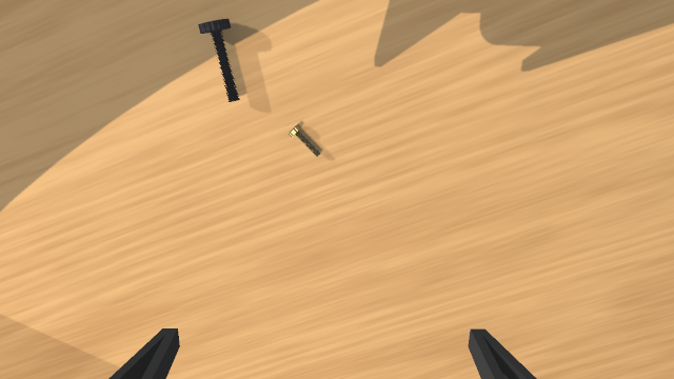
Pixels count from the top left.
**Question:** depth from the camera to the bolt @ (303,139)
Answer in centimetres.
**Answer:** Around 24 centimetres

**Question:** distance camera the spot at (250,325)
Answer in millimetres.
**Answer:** Around 280 millimetres

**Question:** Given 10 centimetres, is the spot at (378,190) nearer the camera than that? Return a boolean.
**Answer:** False

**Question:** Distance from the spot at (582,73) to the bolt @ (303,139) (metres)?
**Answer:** Around 0.14 metres

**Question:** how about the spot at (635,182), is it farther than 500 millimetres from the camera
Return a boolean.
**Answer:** False

